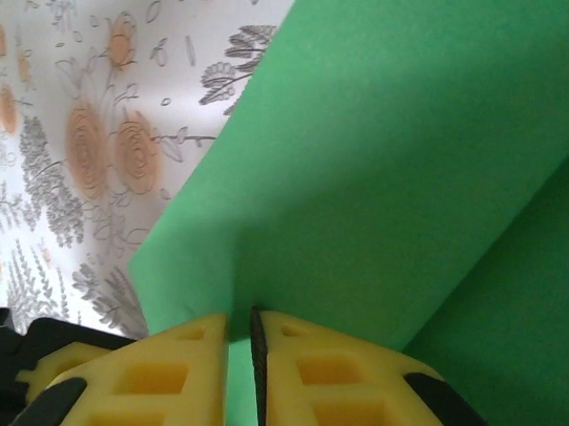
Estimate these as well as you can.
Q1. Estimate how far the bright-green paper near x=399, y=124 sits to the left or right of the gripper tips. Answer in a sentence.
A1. The left/right gap between the gripper fingers and the bright-green paper near x=399, y=124 measures 2.6 cm right.

